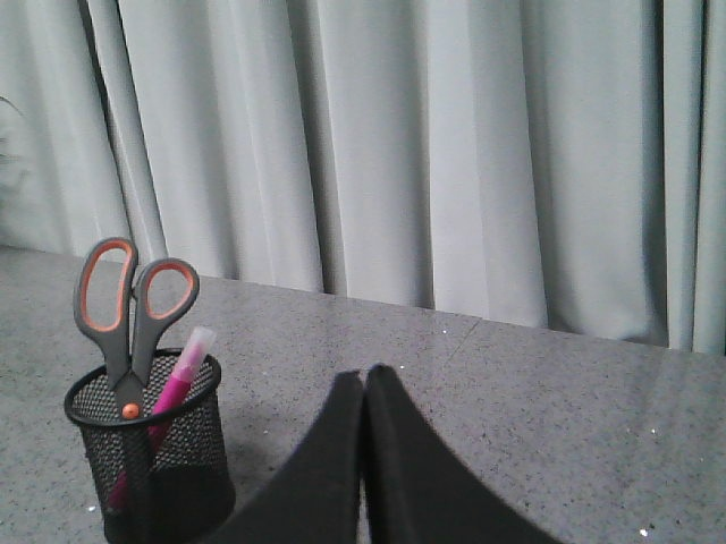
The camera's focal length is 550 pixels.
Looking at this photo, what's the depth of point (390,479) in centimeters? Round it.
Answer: 7
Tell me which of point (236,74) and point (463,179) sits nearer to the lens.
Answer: point (463,179)
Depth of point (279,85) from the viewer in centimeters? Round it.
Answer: 65
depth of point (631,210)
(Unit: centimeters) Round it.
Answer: 56
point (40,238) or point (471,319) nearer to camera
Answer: point (471,319)
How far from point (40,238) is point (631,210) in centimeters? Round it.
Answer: 92
